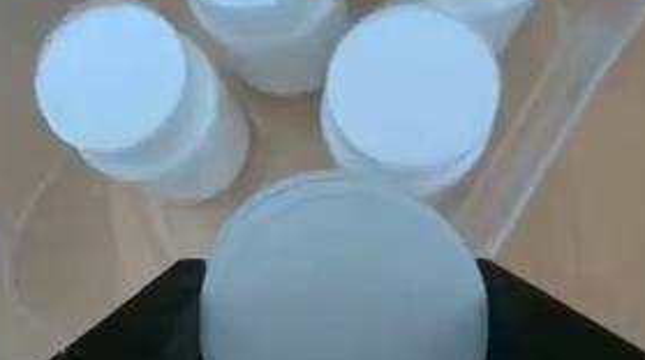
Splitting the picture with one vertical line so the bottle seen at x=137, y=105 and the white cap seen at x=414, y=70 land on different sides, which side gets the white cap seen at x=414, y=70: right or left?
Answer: Right.
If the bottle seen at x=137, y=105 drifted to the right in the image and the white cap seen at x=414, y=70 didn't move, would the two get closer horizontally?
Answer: Yes.
